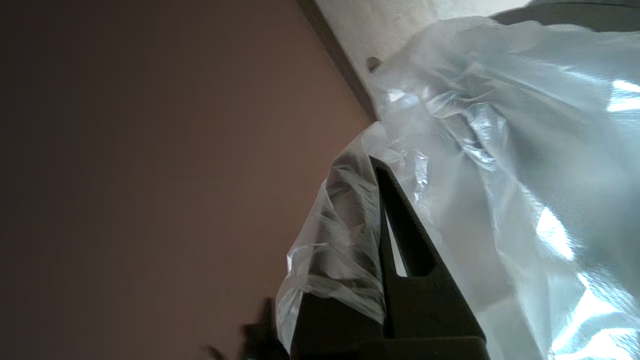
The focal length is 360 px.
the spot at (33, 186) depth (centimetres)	65
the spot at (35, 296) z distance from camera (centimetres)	67
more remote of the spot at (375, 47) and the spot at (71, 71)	spot at (375, 47)
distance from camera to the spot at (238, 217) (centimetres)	81
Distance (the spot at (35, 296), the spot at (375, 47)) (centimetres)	80
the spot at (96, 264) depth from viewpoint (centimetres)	70
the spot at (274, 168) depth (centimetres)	84
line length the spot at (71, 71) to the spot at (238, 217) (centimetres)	41
